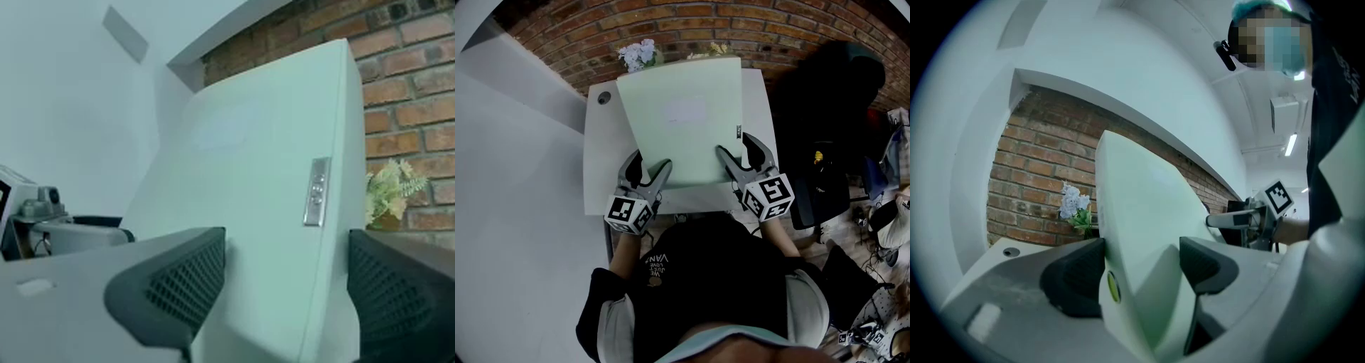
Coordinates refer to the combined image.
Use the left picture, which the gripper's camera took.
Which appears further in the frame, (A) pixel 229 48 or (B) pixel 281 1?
(A) pixel 229 48

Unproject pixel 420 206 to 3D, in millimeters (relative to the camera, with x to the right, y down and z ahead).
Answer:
(393, 79, 340)

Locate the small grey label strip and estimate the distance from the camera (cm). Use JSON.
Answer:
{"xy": [316, 194], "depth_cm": 9.9}

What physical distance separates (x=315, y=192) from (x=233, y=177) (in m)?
0.053

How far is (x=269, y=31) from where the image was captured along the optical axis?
0.519 metres

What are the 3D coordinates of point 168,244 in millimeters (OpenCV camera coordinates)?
(-22, 24, 84)

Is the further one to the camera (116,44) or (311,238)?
(116,44)

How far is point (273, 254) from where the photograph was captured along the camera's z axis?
104mm

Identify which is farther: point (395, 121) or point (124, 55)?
point (124, 55)

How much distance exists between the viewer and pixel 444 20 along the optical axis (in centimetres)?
18.9

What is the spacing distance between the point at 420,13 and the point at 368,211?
41.9 cm

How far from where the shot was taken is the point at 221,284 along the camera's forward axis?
113 millimetres

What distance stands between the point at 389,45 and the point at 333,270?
47.5 cm

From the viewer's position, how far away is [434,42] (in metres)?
0.222

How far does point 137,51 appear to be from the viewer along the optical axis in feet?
2.446

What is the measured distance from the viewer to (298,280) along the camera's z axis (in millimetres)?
89

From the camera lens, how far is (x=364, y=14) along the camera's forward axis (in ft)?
1.008

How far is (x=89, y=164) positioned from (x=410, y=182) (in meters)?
0.903
